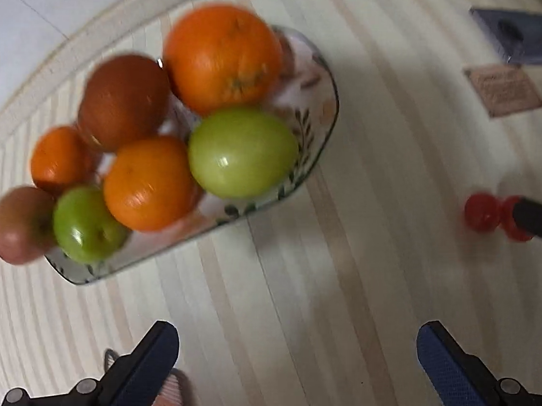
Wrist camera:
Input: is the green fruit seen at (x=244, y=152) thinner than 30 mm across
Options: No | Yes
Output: No
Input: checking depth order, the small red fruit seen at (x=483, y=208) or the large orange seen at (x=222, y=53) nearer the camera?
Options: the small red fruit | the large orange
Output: the large orange
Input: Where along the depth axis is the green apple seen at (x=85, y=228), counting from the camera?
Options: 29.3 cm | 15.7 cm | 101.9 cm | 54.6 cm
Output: 15.7 cm
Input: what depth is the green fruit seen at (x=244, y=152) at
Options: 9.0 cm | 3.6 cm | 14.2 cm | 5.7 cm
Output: 14.2 cm
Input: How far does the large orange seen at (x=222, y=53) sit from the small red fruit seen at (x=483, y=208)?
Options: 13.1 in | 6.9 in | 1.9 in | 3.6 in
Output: 6.9 in
